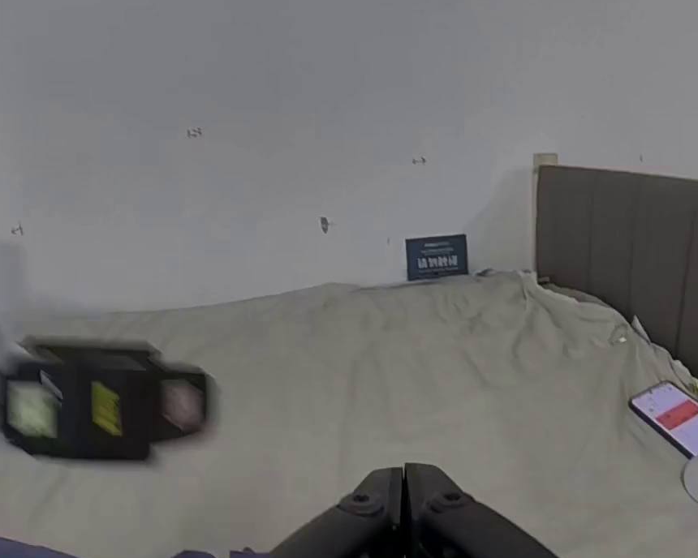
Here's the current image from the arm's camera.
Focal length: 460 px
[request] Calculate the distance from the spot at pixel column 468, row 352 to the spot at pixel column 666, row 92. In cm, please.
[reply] 117.8 cm.
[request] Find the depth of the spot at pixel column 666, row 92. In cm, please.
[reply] 118.1 cm.
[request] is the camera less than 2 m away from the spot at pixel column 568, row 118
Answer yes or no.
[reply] Yes.
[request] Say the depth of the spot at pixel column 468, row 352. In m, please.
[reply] 0.772 m.
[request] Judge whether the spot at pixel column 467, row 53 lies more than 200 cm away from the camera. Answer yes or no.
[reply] No.
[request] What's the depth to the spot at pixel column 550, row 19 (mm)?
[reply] 1123 mm.
